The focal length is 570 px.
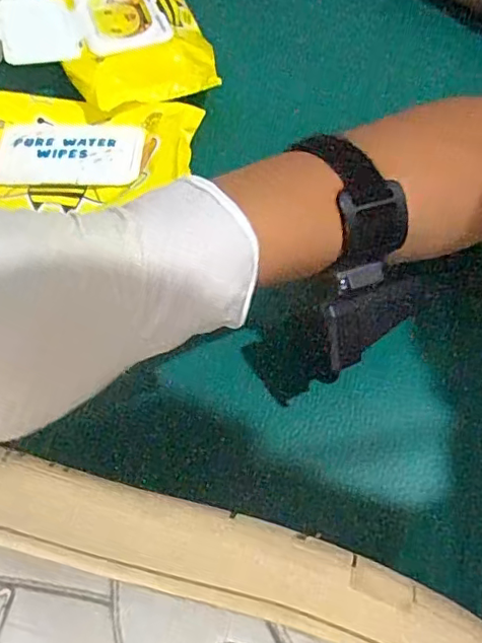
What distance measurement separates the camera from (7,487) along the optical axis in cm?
20.6

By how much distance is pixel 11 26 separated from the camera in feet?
1.405

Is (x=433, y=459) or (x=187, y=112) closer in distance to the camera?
(x=433, y=459)

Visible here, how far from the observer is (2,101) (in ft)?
1.319

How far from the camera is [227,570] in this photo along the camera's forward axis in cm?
18.0

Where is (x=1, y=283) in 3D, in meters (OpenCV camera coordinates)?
(-0.075, -0.012, 0.181)

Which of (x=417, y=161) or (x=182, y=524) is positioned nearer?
(x=182, y=524)

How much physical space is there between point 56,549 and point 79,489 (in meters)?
0.020

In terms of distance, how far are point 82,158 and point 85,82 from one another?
6.2cm

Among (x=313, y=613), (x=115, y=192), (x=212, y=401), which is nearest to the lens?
(x=313, y=613)

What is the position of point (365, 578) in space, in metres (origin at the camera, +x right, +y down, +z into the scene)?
(0.038, 0.078, 0.174)

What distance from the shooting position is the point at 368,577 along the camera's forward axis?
0.570 ft

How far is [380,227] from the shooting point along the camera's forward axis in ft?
0.867

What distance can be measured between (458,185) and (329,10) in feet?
1.392

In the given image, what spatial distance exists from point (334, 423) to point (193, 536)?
0.138 meters

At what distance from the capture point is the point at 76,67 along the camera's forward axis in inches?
15.68

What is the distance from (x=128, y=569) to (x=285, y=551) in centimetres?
5.3

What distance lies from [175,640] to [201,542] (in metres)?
0.029

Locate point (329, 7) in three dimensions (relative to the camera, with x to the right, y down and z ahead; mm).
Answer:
(100, -354, 633)

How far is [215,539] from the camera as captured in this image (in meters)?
0.185

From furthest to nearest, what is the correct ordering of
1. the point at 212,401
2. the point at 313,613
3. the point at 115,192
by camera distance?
1. the point at 115,192
2. the point at 212,401
3. the point at 313,613

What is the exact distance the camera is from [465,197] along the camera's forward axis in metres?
0.322
